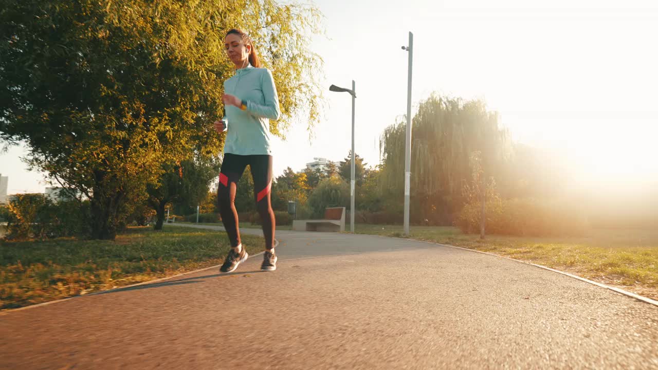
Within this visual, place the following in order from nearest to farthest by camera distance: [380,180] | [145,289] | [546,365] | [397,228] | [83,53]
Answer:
1. [546,365]
2. [145,289]
3. [83,53]
4. [397,228]
5. [380,180]

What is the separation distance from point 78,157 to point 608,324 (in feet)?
26.0

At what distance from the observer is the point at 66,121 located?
693cm

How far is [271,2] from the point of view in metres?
8.68

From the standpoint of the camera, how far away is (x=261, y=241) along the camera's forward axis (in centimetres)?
916

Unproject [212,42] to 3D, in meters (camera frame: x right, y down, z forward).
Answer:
(-1.76, -2.16, 6.18)

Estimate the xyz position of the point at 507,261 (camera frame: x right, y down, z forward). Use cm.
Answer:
(249, 107, 570)

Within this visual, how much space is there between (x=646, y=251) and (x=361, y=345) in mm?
7736

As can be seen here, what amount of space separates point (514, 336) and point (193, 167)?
61.2 ft

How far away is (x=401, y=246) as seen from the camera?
8.43 meters

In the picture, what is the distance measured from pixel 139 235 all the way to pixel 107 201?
2.82m

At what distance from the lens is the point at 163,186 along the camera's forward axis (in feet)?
59.6

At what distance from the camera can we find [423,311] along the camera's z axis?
2.63 metres

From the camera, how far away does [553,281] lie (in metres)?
4.00

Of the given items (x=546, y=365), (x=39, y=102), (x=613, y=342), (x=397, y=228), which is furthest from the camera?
(x=397, y=228)

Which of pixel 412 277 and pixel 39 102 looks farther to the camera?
pixel 39 102

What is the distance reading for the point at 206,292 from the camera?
307cm

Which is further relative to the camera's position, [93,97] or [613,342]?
[93,97]

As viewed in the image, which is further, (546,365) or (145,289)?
(145,289)

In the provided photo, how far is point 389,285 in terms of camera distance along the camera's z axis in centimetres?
351

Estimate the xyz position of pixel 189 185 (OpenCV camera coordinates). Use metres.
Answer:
(-6.46, 0.04, 18.94)

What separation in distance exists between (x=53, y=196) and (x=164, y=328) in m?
11.5

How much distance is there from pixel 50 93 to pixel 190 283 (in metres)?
5.63
